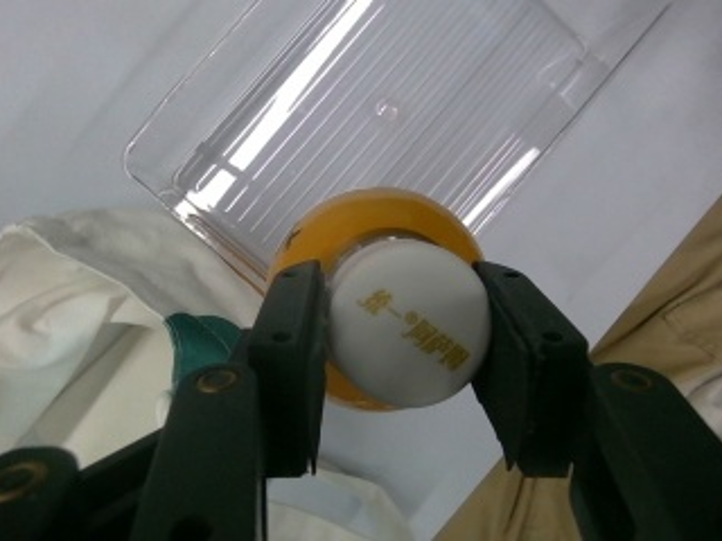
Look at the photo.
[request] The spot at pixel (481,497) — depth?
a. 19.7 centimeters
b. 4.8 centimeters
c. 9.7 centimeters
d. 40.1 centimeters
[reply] d.
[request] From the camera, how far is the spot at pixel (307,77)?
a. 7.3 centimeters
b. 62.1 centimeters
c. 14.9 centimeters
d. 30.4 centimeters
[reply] d.
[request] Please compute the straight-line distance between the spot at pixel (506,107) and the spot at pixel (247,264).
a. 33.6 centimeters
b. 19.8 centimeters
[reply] b.
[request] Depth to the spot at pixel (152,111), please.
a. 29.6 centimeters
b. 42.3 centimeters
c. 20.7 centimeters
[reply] a.
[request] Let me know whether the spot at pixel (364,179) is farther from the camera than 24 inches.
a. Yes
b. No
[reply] b.
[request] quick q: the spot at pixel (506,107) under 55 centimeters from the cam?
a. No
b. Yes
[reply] b.
